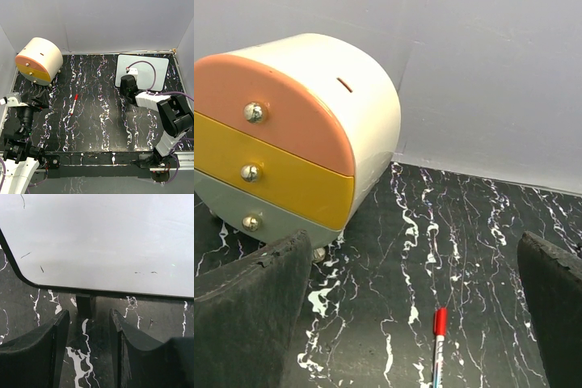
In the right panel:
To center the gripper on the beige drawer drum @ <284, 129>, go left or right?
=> Left
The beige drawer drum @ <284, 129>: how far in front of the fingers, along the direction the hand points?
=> 7.9 in
